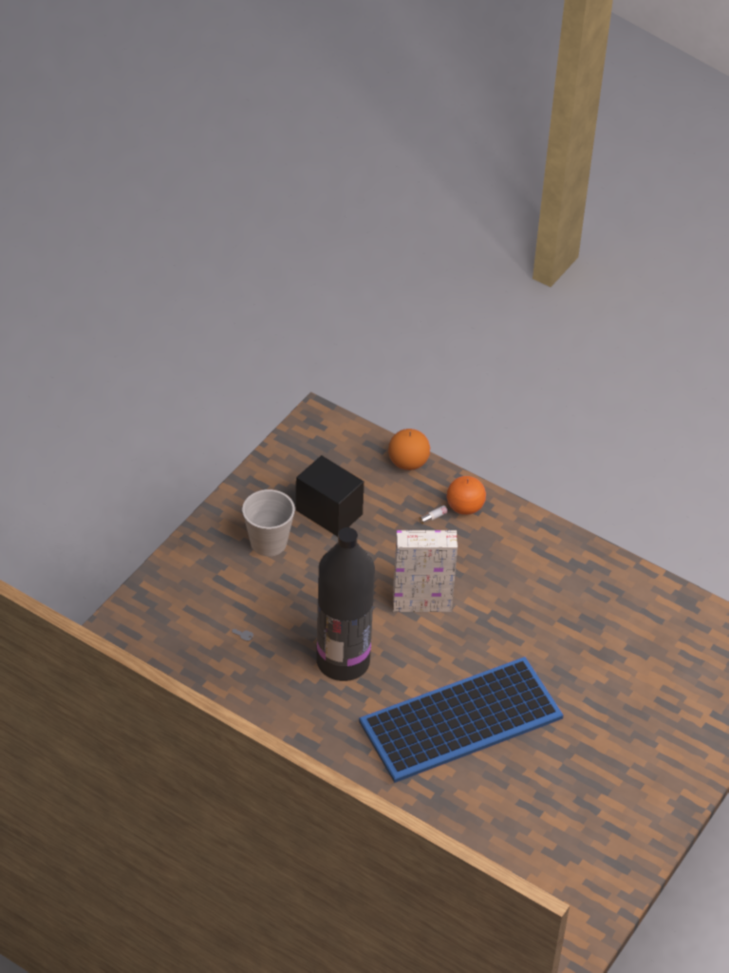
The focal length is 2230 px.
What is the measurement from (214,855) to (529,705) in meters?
0.612

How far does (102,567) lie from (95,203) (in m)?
1.143

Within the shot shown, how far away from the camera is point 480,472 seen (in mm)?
4793

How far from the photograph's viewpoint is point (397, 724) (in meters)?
3.537

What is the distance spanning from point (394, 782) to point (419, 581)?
1.167 ft

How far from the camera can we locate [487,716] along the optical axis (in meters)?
3.553

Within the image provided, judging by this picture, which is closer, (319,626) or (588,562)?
(319,626)

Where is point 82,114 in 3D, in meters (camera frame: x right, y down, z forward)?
(-0.706, -0.929, 5.573)

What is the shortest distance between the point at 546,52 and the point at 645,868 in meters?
2.954

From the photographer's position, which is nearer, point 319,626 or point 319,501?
point 319,626

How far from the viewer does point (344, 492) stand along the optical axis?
3.773 m

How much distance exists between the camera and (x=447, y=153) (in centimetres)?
551.3

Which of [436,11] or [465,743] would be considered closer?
[465,743]

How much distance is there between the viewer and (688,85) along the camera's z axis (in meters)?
5.724

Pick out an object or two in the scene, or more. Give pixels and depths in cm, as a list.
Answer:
- cup [269, 521]: 381.2 cm
- box [424, 571]: 363.7 cm

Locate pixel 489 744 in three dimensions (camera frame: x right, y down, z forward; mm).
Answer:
(197, 408, 3526)

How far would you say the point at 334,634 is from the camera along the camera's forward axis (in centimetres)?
352.7

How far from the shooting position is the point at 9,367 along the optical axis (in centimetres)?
496.6
